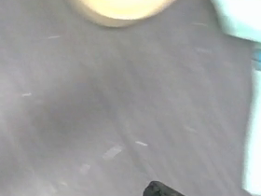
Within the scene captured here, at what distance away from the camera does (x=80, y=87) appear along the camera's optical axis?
33.3cm

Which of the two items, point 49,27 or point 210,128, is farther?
point 210,128

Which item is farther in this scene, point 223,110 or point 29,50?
point 223,110

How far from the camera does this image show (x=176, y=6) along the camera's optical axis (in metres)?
0.355

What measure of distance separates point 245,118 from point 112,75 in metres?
0.118

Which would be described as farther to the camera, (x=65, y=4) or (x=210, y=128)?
(x=210, y=128)

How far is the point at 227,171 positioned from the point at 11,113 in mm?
188

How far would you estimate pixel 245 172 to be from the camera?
367 millimetres

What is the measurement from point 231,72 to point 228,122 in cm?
4.2

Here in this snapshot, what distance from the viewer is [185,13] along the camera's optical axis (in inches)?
14.06

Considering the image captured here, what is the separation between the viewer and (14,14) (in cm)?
32.1

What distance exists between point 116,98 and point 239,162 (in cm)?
11.8

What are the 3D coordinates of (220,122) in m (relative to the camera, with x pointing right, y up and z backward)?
(0.072, -0.022, -0.363)

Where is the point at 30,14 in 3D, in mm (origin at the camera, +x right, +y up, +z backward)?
(-81, 68, -324)

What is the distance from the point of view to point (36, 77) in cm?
32.4

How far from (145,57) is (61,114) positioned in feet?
0.272

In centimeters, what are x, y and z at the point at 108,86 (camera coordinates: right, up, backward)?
(-1.9, 0.9, -33.9)

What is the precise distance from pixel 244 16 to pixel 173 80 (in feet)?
0.229

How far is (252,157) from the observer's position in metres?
0.367

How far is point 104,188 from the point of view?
336 mm

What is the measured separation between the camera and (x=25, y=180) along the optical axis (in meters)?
0.320
